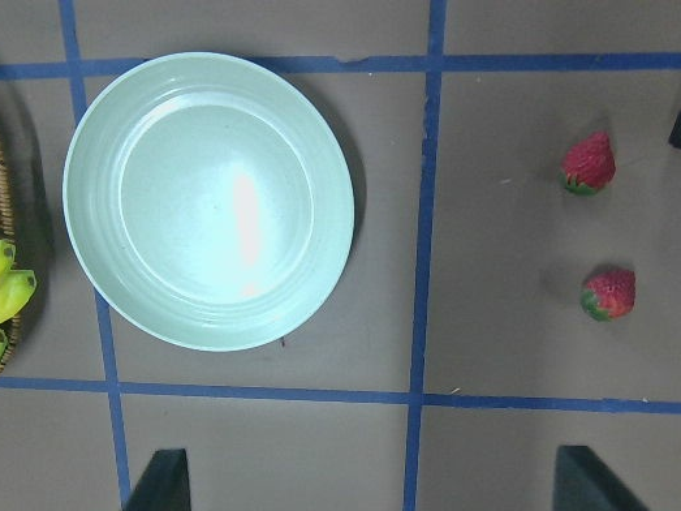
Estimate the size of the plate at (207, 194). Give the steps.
Physical size ≈ 19.5 cm
Edge pixels: (208, 54), (208, 350)
Size in the image = 350 − 54 = 296 px
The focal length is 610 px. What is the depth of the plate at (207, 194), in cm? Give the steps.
Distance from the camera = focal length × physical size ÷ size in the image = 610 × 19.5 ÷ 296 = 40.2 cm
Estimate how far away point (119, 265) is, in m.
0.431
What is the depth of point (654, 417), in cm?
44.8
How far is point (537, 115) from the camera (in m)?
0.387
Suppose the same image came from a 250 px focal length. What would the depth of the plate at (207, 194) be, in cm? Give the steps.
Distance from the camera = focal length × physical size ÷ size in the image = 250 × 19.5 ÷ 296 = 16.5 cm
